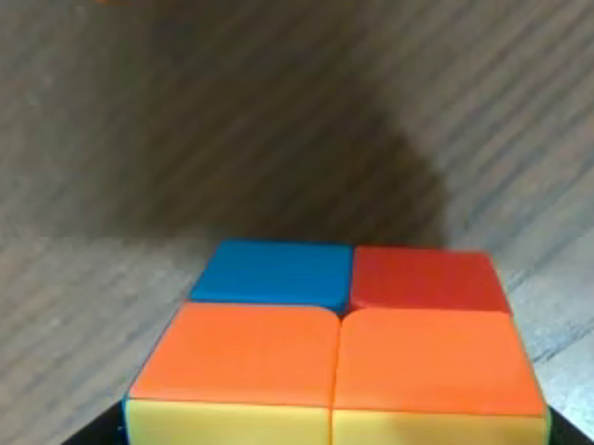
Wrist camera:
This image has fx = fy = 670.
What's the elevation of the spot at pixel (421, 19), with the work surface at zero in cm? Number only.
0.0
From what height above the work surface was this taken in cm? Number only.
13.5
